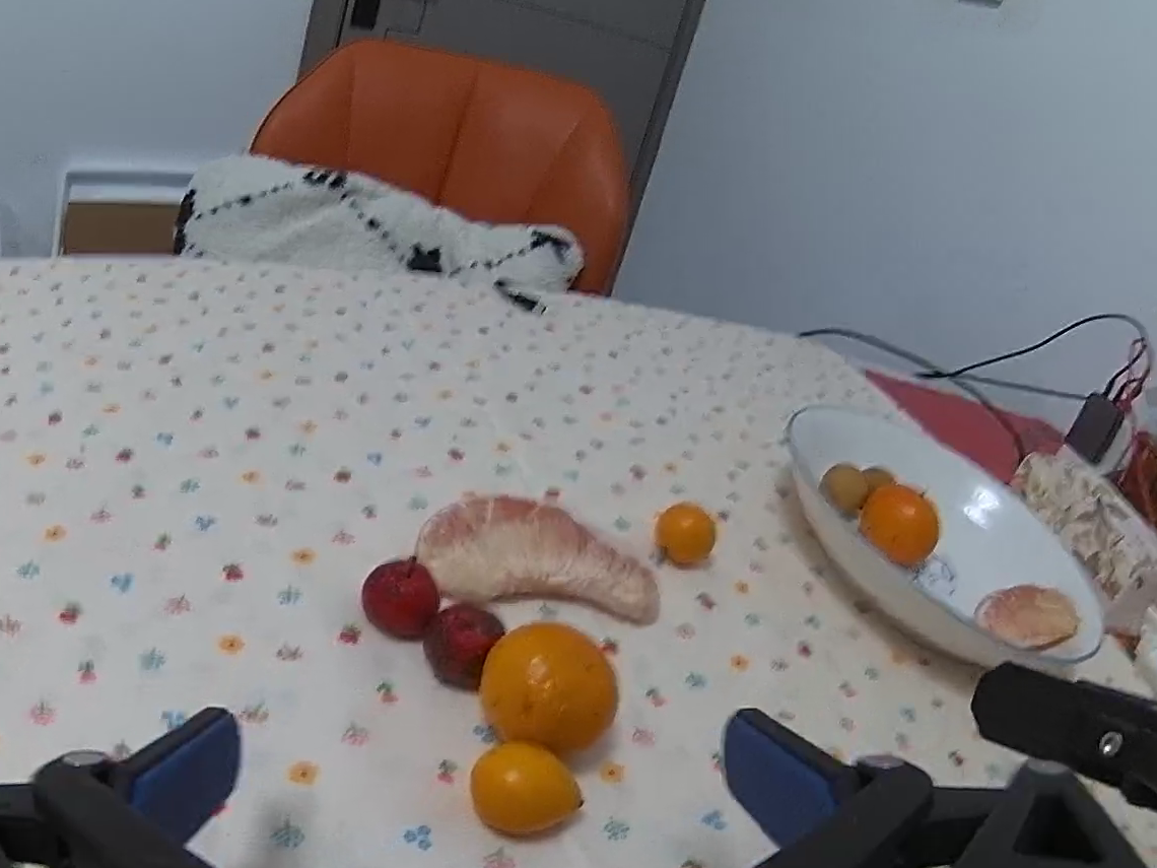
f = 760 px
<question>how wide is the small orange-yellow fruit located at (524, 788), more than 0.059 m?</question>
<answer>no</answer>
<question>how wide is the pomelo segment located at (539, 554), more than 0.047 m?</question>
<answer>no</answer>
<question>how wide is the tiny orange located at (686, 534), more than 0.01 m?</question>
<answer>yes</answer>
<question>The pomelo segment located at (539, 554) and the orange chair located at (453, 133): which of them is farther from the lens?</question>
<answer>the orange chair</answer>
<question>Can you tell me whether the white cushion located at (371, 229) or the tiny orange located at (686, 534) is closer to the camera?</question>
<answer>the tiny orange</answer>
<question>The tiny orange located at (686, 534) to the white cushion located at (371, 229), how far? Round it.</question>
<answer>roughly 65 cm</answer>
